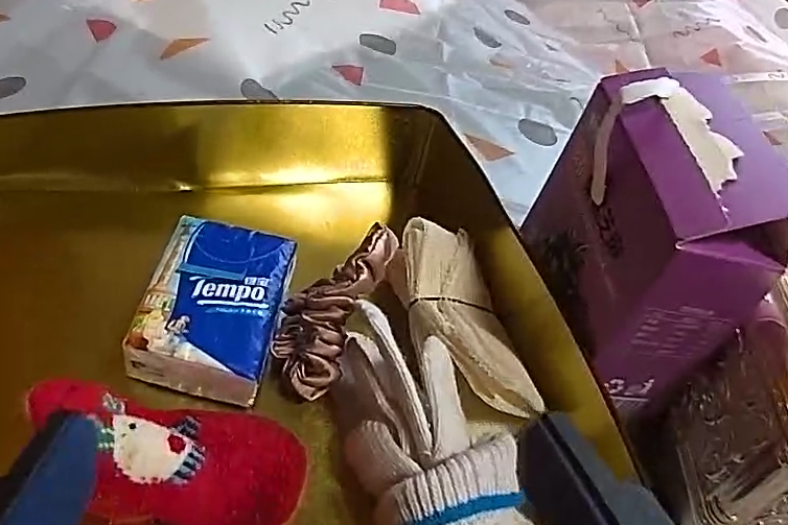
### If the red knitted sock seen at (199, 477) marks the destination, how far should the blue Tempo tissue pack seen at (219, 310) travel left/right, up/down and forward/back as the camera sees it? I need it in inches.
left 0.1 in; down 2.0 in; back 1.9 in

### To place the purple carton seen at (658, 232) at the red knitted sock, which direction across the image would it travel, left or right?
left

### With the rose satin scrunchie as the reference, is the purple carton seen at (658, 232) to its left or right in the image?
right

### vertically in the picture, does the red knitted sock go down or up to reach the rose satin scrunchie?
up

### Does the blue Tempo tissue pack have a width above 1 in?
yes

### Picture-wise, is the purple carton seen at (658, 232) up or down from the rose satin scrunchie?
up

